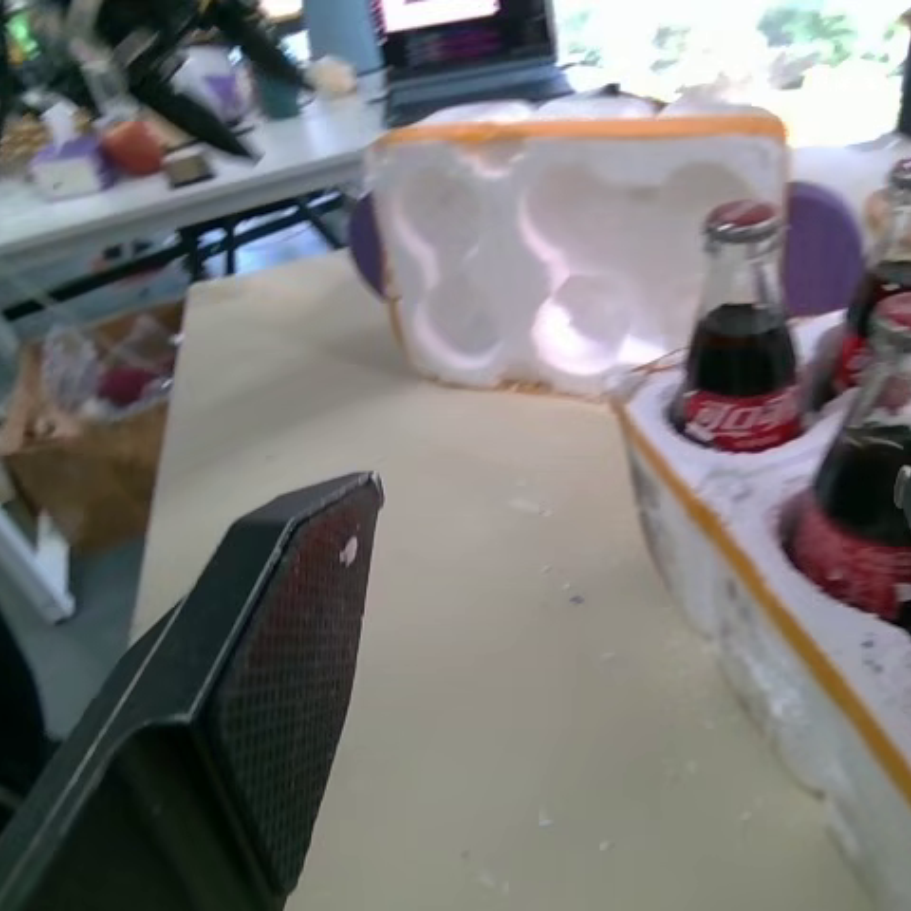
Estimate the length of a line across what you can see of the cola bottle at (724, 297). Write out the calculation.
True size: about 9.8 cm
Opposite edges: (717, 207), (738, 451)
Apparent size = sqrt((738 - 717)^2 + (451 - 207)^2) = 245 px
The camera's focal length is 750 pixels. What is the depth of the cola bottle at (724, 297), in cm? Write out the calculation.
Distance = focal length * true size / apparent size = 750 * 9.8 / 245 = 30.0 cm
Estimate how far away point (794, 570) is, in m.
0.261
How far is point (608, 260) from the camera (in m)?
0.452
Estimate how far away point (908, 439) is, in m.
0.226
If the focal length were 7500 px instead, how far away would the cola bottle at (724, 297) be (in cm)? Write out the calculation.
Distance = focal length * true size / apparent size = 7500 * 9.8 / 245 = 300.0 cm
